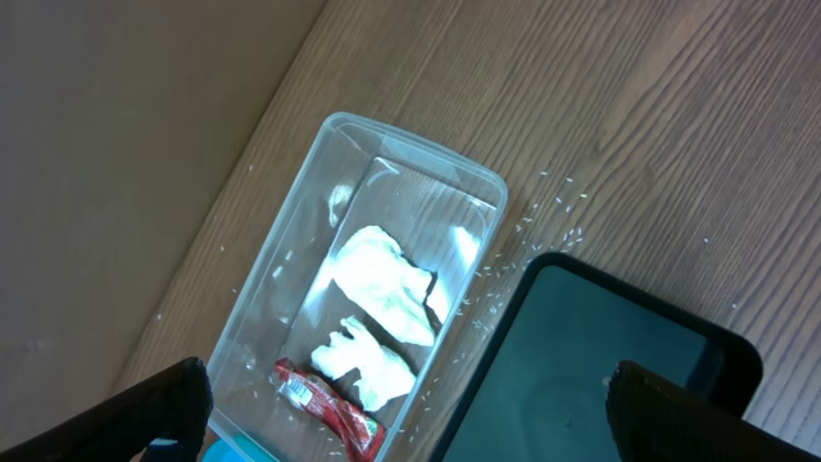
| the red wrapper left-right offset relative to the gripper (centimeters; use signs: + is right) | -10.8 |
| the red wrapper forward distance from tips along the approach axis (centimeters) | 25.6 |
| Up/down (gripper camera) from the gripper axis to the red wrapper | down |
